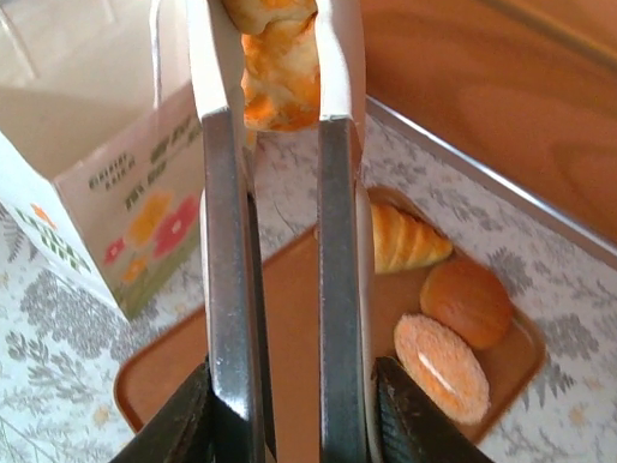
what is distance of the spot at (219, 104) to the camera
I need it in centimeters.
9.4
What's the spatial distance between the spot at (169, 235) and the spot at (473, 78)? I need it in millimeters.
409
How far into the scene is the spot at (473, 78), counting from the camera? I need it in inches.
22.5
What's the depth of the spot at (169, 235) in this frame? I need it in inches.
15.9
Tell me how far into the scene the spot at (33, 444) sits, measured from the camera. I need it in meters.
0.392
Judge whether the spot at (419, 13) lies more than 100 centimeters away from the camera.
no
